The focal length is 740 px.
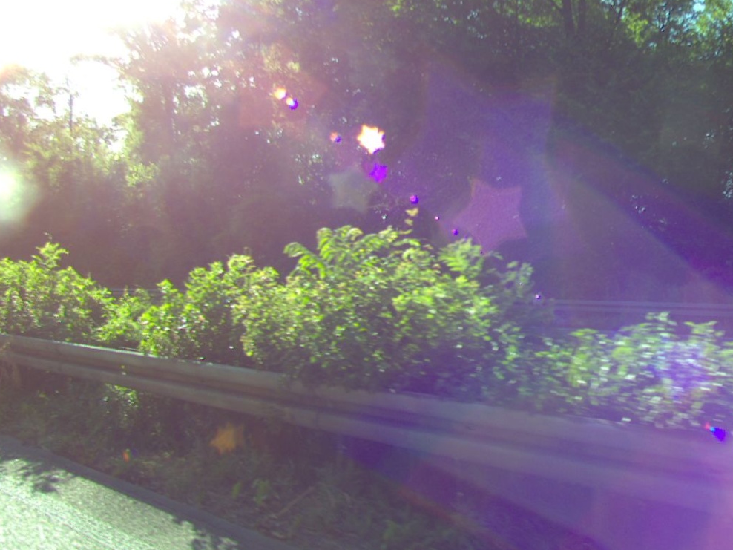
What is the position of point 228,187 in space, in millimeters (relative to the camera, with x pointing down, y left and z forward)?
(-4412, 6913, 40004)

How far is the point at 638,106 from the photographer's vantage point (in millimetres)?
21715

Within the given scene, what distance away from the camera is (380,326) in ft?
16.2

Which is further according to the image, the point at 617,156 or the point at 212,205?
the point at 212,205

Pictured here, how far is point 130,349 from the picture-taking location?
26.4 ft

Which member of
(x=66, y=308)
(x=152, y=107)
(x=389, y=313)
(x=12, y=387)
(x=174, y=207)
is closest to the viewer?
(x=389, y=313)

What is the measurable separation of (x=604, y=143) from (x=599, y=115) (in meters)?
0.79

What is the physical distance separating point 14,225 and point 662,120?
43699mm

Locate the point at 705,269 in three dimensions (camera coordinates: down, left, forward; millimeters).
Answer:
(-151, -9726, 20035)

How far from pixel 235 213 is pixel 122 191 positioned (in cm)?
1438

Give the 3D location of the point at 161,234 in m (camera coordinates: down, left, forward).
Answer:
(-2.19, 10.83, 42.50)

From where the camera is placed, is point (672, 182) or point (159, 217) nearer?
point (672, 182)

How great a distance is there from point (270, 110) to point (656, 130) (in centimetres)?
2397

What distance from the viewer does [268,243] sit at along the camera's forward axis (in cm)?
3677

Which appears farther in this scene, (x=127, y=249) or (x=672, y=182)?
(x=127, y=249)

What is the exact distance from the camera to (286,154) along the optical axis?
48.4m

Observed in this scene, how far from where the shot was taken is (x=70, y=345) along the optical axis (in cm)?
791

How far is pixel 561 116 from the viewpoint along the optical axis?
21.0 metres

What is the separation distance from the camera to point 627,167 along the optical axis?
1996 centimetres

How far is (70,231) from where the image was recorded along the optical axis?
49.4m

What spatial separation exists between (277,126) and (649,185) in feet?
87.1

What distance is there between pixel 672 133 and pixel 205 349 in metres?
15.3

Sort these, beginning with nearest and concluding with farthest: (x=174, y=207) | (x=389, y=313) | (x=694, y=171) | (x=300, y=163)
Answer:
1. (x=389, y=313)
2. (x=694, y=171)
3. (x=174, y=207)
4. (x=300, y=163)
